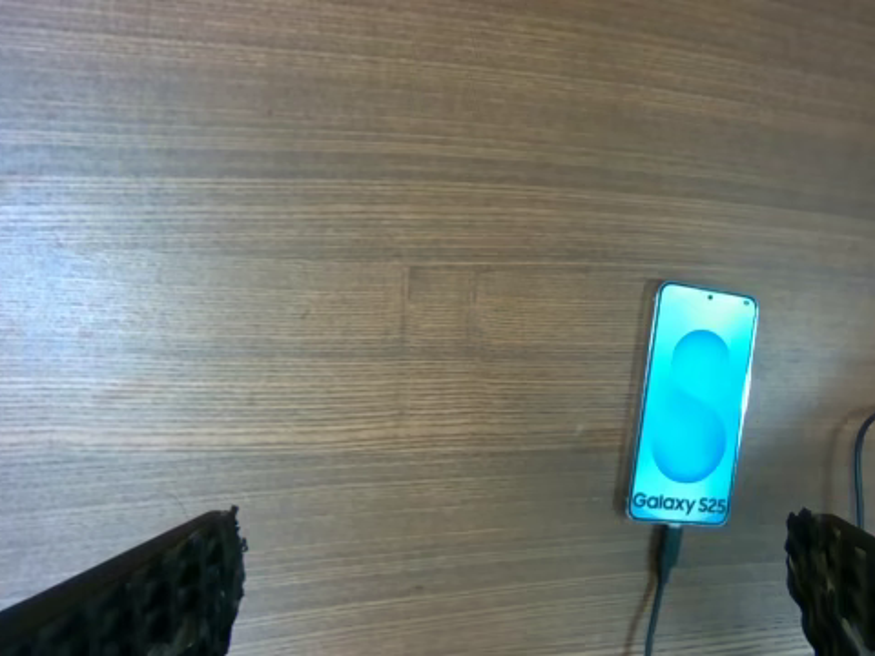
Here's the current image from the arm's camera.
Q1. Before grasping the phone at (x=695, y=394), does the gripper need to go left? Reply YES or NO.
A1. NO

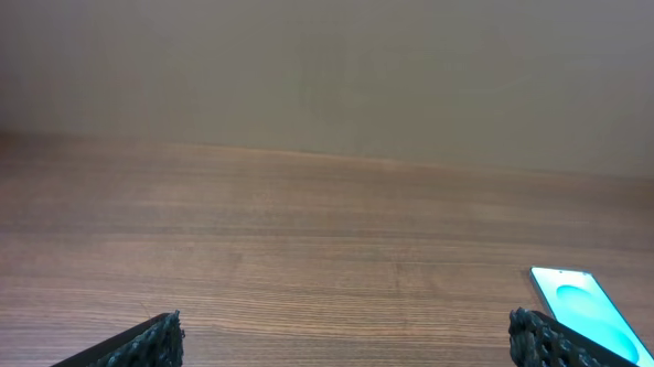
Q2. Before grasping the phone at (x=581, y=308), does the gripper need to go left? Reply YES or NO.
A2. NO

